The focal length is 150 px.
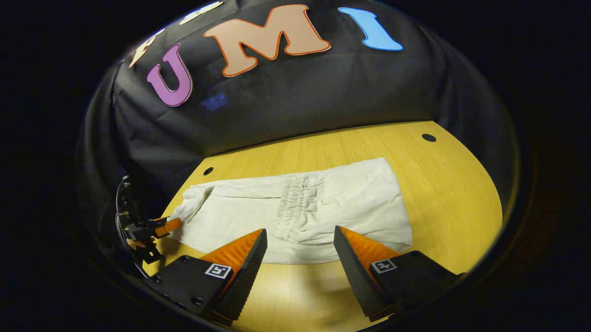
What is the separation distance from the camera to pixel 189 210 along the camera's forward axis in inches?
14.13

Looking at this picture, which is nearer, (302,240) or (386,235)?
(386,235)

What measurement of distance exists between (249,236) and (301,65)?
1.715ft

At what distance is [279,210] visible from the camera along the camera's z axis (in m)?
0.265

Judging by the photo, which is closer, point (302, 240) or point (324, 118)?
point (302, 240)

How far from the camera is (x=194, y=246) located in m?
0.261

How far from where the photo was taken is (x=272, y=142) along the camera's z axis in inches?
23.75

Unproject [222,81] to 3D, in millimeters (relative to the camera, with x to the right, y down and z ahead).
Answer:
(-261, -356, 387)

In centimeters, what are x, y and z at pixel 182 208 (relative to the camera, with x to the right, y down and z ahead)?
(-37.9, 14.5, 36.9)

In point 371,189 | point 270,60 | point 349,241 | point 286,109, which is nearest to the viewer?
point 349,241

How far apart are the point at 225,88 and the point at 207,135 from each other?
25.7cm

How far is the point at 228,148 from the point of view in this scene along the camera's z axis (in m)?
0.624

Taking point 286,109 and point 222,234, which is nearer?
point 222,234

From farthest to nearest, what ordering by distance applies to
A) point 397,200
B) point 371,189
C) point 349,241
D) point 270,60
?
point 270,60 > point 371,189 > point 397,200 > point 349,241

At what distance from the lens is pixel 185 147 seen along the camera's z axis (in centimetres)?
57.4

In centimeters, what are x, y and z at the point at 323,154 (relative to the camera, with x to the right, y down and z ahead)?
(8.3, -5.2, 44.1)

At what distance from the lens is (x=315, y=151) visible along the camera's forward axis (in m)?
0.467

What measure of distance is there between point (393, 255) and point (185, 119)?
0.743 meters

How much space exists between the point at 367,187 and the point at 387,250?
18.5 centimetres

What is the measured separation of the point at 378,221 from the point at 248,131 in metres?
0.564

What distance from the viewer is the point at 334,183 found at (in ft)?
0.986

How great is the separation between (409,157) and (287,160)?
36.9 cm

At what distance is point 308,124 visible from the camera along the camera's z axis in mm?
531
